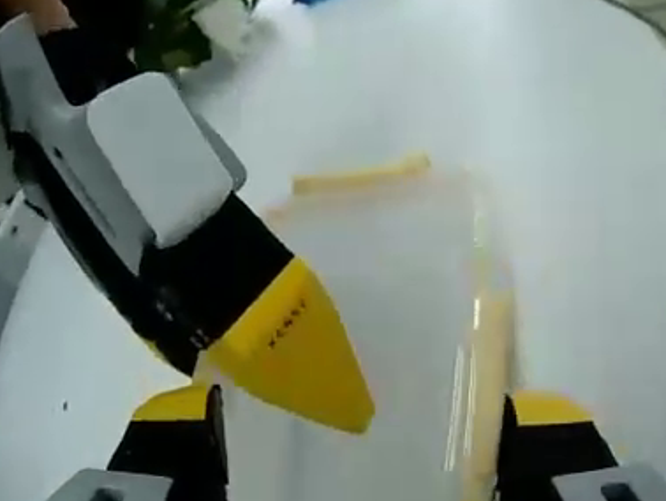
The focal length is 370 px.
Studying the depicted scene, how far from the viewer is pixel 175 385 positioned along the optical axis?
24.9 cm

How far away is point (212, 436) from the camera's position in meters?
0.083

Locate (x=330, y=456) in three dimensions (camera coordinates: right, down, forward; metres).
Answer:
(-0.003, 0.105, 0.171)

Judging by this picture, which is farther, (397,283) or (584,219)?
(397,283)

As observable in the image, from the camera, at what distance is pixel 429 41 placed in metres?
0.306

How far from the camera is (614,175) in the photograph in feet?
0.524

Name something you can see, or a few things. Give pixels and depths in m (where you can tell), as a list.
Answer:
- yellow latches (362, 173): 0.258 m
- clear container (374, 376)
- white counter (612, 200): 0.156 m

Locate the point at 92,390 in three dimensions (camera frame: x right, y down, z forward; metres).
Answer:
(-0.245, 0.147, 0.304)

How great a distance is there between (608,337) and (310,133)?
10.86 inches

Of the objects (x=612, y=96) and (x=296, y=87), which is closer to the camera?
(x=612, y=96)

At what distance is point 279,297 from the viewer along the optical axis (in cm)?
7.8

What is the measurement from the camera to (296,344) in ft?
0.264

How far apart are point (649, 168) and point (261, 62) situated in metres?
0.489

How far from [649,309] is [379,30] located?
375mm

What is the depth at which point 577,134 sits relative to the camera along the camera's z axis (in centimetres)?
18.4

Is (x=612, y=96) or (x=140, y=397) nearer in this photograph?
(x=612, y=96)

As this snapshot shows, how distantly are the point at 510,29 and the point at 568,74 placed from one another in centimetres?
9.0

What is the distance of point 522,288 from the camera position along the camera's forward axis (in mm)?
164
